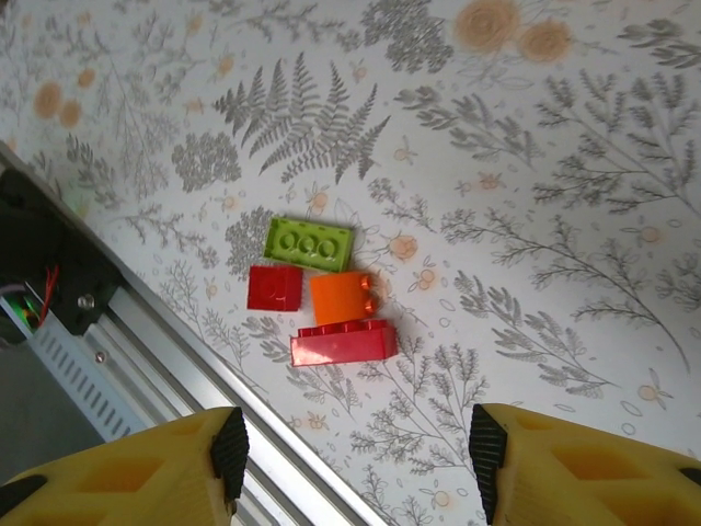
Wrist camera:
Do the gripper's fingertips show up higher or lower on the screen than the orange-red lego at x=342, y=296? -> lower
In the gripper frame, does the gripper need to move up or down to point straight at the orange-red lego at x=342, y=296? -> down
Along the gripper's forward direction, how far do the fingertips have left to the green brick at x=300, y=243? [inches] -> ~8.5 inches
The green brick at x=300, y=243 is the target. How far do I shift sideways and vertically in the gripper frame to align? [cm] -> 3.8 centimetres to the left and 4.6 centimetres down
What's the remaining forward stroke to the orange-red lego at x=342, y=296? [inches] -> ~6.8 inches
